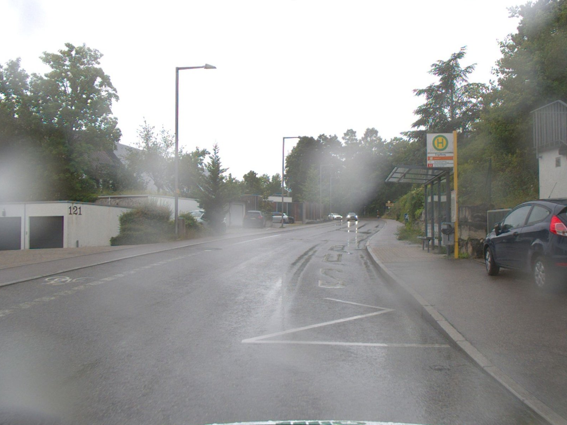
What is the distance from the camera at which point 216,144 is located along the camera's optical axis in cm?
3497

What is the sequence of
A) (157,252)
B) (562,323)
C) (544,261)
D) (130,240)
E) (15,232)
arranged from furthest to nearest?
(15,232) → (130,240) → (157,252) → (544,261) → (562,323)

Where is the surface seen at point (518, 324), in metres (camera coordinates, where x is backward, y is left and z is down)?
(-7.15, -2.96, 1.34)

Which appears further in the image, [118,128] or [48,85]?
[118,128]

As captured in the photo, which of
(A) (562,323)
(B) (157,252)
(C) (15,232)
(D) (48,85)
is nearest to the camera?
(A) (562,323)

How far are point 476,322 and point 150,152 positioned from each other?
40.8m

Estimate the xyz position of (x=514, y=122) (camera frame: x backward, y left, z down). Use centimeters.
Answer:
(-1659, -673, -252)

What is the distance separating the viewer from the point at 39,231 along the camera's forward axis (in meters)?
30.6

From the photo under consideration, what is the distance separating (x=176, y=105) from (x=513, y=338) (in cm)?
2345

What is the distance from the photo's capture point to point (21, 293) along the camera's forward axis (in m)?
10.1

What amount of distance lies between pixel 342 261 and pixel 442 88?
1676 inches

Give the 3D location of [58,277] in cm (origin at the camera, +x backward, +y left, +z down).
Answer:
(-1220, 476, 132)

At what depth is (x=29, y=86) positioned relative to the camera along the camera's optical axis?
1534 inches

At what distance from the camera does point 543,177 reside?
1350cm

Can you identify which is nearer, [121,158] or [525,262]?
[525,262]

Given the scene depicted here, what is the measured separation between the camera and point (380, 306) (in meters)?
9.33

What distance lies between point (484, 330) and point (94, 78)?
112 ft

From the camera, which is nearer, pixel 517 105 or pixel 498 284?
pixel 498 284

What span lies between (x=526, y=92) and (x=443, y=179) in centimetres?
395

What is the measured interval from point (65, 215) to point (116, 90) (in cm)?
1105

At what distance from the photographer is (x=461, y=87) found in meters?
55.2

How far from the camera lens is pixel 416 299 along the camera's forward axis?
9.35 metres

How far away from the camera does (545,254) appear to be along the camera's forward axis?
30.0 feet
